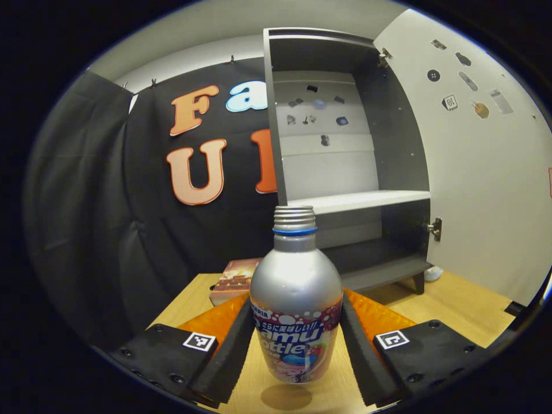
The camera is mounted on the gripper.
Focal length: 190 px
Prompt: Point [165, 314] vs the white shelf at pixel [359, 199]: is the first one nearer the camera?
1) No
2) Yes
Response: 1) No

